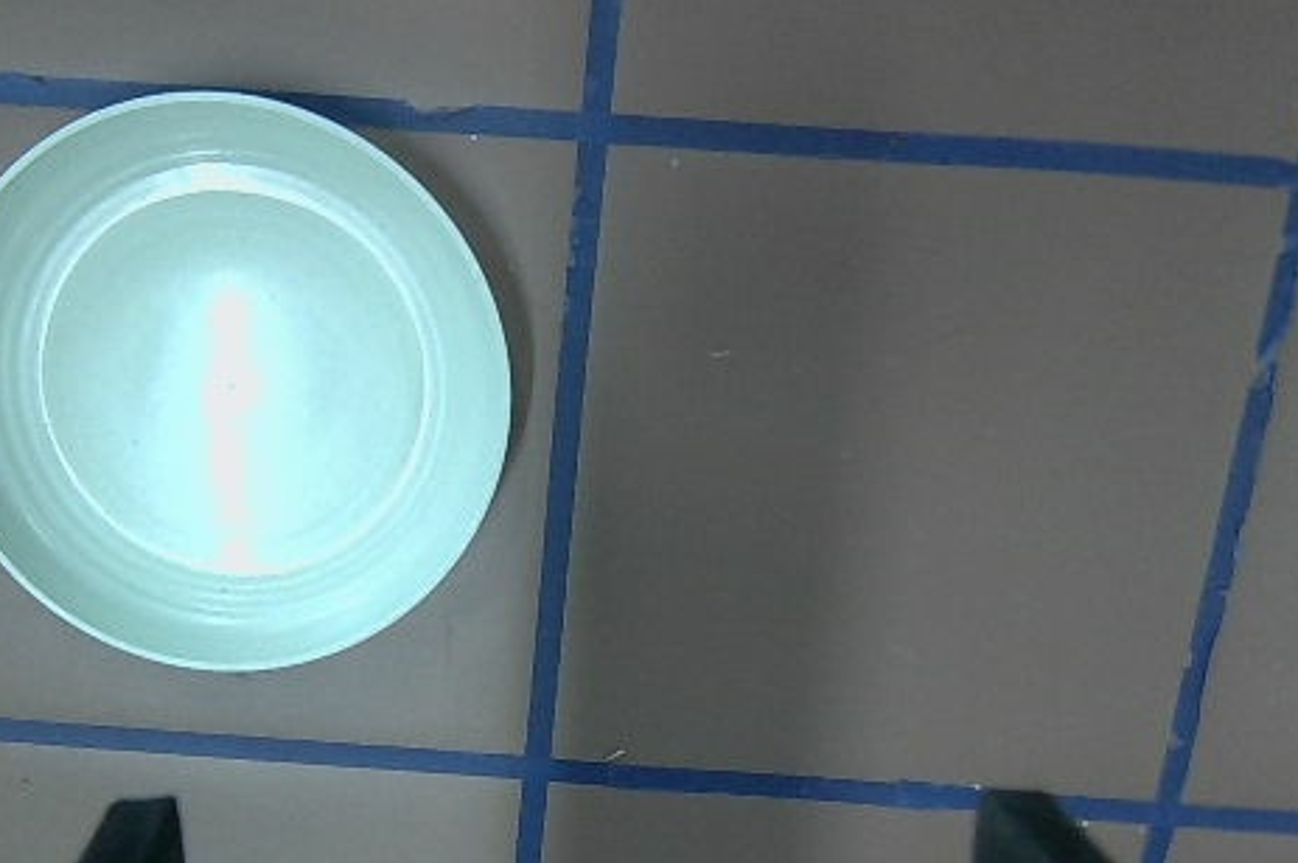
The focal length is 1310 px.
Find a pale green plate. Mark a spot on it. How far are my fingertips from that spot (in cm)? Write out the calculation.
Where the fingertips would meet: at (576, 821), depth ≈ 15.9 cm
Pale green plate: at (220, 368), depth ≈ 45.8 cm
Ahead = object depth - fingertip depth = 45.8 - 15.9 = 29.9 cm
Right of the fingertips ≈ -10.3 cm
Down from the fingertips ≈ -8.5 cm
Distance = √(ahead² + right² + down²) = √(29.9² + (-10.3)² + (-8.5)²) = 32.7 cm
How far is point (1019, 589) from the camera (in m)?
0.47
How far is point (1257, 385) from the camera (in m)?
0.45
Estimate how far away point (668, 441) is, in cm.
46.6
